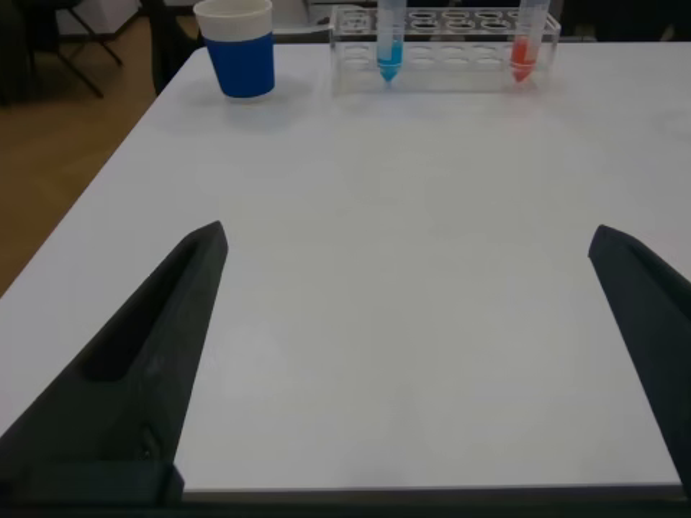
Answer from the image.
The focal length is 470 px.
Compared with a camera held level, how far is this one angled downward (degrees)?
44

